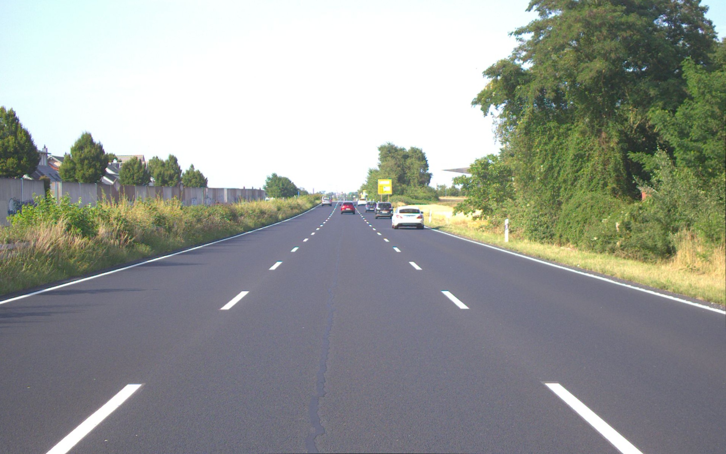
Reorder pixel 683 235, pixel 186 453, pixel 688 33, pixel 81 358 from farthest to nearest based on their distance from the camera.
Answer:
1. pixel 688 33
2. pixel 683 235
3. pixel 81 358
4. pixel 186 453

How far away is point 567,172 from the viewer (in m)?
54.4

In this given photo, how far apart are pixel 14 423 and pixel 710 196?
37.1 meters

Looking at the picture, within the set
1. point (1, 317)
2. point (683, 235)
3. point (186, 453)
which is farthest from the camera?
point (683, 235)

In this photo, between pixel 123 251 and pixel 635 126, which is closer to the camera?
pixel 123 251

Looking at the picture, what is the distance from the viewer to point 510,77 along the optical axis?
178 ft

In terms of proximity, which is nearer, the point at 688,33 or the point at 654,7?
the point at 654,7

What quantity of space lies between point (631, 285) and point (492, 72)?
28805mm

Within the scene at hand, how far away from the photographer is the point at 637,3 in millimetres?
51131

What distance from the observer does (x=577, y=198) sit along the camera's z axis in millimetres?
54538

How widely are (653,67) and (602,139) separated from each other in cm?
855

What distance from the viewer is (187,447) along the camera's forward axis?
816cm

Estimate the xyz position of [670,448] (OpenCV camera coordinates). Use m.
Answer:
(2.00, 1.45, 8.33)

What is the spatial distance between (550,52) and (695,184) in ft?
46.9

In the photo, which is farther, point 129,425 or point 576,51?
point 576,51

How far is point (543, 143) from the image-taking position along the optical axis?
54.7 m

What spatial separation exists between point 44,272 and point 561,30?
3142 cm

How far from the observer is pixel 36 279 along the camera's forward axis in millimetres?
23610

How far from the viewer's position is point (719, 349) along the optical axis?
14.1m

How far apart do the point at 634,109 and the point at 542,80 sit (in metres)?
4.03

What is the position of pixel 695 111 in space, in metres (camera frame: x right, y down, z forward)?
(11.88, -3.89, 45.89)

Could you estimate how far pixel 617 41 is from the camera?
49.5 meters

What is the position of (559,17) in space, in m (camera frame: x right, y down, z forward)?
(7.89, -8.06, 51.39)
